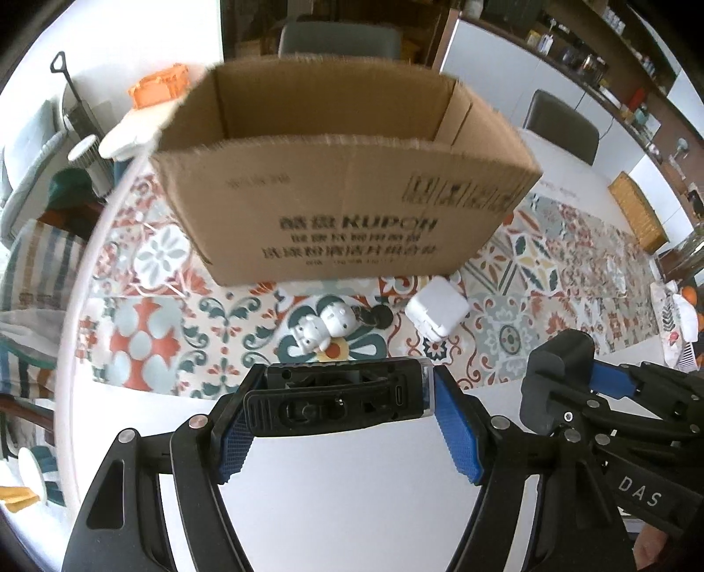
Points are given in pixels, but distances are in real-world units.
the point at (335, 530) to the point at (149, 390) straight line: 0.195 m
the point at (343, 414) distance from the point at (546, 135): 0.865 m
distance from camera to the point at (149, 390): 0.179 m
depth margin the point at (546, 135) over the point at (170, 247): 0.272 m
